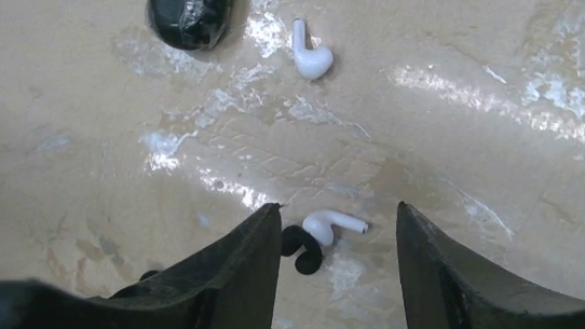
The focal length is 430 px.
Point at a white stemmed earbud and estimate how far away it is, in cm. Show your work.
Position in the image: (313, 63)
Endpoints: (293, 37), (325, 72)
Span in the image = √((325 - 293)² + (72 - 37)²) = 47 px
Real span ≈ 2.4 cm
Distance from the camera = focal length · real span / span in the image = 430 · 2.4 / 47 = 22.0 cm
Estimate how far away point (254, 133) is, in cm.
22.2
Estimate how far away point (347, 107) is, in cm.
21.4
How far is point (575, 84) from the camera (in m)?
0.195
